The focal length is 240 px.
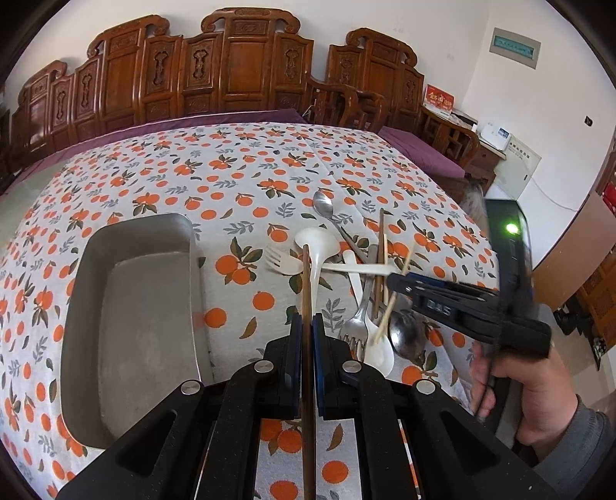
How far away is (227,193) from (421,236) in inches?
12.00

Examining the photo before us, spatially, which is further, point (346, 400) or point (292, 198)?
point (292, 198)

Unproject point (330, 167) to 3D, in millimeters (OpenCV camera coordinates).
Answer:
(46, -186, 441)

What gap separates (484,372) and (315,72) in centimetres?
148.8

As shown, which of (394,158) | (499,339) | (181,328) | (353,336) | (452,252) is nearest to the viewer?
(499,339)

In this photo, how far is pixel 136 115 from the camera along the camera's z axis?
0.816m

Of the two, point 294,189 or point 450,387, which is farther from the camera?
point 294,189

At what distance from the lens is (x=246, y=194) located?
33.4 cm

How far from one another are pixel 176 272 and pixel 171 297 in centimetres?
3.1

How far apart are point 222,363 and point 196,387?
12.6 cm

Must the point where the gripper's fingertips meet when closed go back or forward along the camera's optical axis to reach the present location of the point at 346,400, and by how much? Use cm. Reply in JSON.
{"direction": "back", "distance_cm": 6.5}

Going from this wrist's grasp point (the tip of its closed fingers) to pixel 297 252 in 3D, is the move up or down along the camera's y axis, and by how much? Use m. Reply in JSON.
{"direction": "up", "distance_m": 0.046}

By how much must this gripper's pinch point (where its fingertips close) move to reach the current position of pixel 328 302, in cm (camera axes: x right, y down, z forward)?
(2.1, 0.6, 10.5)

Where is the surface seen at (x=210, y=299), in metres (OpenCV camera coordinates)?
(-0.094, 0.036, 0.213)

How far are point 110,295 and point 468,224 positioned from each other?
1.997 feet

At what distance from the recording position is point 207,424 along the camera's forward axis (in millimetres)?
58

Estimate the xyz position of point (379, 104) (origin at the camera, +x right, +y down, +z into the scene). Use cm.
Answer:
(26.4, -58.4, 70.7)

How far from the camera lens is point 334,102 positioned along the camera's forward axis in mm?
780

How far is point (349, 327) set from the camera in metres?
0.219

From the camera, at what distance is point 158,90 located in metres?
0.791

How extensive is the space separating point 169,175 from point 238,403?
1.349ft

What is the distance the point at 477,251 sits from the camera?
35.5 cm

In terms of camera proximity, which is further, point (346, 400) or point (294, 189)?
point (294, 189)

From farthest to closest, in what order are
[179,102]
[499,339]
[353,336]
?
[179,102]
[353,336]
[499,339]

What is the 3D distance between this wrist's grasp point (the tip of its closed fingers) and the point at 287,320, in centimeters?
8.9

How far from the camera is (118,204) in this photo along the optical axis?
27.8 centimetres

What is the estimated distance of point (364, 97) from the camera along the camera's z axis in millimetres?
766
